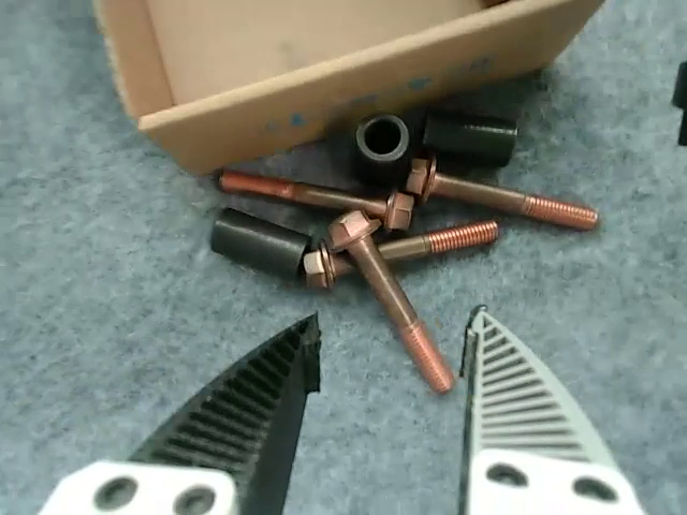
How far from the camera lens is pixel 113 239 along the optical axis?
0.191 m

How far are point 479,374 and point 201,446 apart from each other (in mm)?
58

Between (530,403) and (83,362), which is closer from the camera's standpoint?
(530,403)

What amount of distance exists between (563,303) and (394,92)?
101mm

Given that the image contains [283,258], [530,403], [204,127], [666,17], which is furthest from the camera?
[666,17]

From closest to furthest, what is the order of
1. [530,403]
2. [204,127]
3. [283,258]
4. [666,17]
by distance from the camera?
1. [530,403]
2. [204,127]
3. [283,258]
4. [666,17]

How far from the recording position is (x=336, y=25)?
200mm

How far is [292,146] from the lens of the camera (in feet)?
0.628

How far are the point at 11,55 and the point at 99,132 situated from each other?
0.177ft

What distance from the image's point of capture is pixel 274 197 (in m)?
0.188

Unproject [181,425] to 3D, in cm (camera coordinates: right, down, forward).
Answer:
(-3.0, 3.1, 9.0)

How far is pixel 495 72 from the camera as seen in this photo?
18.5 centimetres

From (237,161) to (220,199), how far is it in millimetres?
17

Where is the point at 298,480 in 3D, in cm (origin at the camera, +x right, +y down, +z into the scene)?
(-1.6, 8.2, 17.9)

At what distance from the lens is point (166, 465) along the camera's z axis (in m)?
0.081

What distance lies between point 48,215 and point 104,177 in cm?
2.6

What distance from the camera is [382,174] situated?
0.564ft

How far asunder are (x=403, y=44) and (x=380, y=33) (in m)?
0.062

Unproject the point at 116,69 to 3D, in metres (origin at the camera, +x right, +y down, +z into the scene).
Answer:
(-0.067, -0.056, 0.144)

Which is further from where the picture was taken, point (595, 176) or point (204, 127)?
point (595, 176)

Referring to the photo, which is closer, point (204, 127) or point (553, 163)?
point (204, 127)

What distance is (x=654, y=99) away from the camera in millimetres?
195

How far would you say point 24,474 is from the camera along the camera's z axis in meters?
0.181
